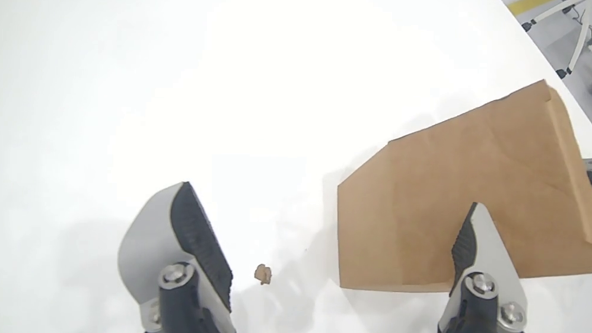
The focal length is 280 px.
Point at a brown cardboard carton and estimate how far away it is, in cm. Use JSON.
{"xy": [511, 154], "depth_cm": 12.7}
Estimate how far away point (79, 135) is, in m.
0.170
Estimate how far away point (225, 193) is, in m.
0.197
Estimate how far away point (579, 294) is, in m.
0.314
